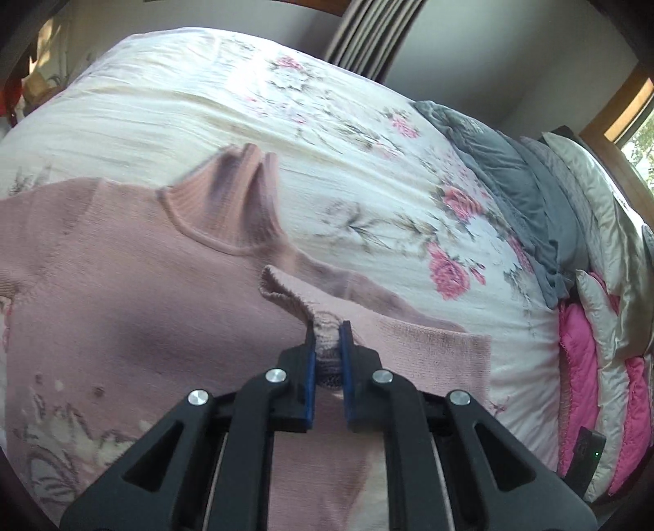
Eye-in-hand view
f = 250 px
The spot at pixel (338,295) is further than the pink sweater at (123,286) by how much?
9.0 centimetres
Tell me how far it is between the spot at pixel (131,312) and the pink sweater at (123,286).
2.8 centimetres
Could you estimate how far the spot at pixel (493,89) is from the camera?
109.2 centimetres
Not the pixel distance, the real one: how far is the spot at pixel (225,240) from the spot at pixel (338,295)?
13.9 centimetres
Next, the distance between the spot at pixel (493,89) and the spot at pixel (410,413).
196.5 centimetres
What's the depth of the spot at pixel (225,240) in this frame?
26.0 centimetres
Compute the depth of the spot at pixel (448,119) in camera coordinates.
67.7 centimetres
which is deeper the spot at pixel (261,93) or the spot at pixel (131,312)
the spot at pixel (261,93)
